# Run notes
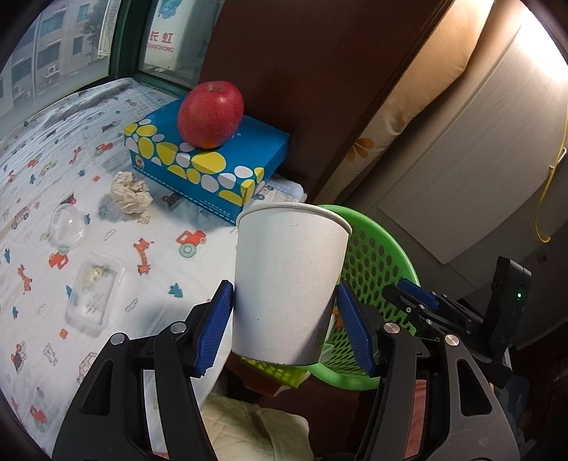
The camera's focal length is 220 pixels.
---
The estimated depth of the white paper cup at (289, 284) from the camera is 10.5 cm.
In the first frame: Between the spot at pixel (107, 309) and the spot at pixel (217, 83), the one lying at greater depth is the spot at pixel (217, 83).
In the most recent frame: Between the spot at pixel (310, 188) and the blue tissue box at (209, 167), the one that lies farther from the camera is the spot at pixel (310, 188).
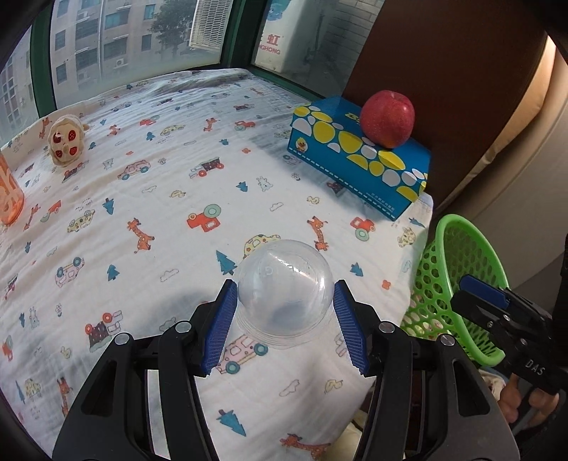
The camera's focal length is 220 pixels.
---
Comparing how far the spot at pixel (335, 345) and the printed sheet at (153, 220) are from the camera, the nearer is the spot at pixel (335, 345).
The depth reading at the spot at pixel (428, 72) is 25.2 cm.
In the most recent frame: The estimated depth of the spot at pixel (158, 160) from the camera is 28.5 cm.
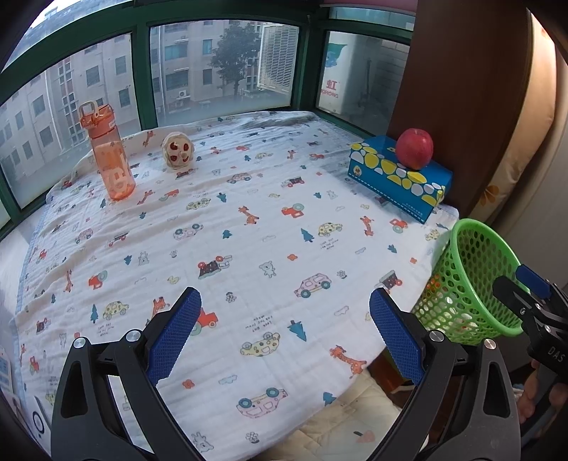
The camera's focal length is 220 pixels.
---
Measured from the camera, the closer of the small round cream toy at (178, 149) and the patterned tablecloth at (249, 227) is the patterned tablecloth.
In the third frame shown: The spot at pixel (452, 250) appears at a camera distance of 28.6 cm.
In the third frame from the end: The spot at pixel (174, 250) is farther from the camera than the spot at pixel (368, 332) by 18.2 cm.
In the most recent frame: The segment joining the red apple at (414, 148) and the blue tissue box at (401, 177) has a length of 6.7 cm.
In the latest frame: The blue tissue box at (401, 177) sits 38.7 cm from the camera.
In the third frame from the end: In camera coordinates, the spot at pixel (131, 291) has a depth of 20.5 cm.
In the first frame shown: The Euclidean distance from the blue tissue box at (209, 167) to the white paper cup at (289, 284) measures 19.1 cm.
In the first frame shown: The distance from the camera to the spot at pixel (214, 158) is 25.1 cm.
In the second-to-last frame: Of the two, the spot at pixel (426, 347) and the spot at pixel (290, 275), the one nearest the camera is the spot at pixel (426, 347).
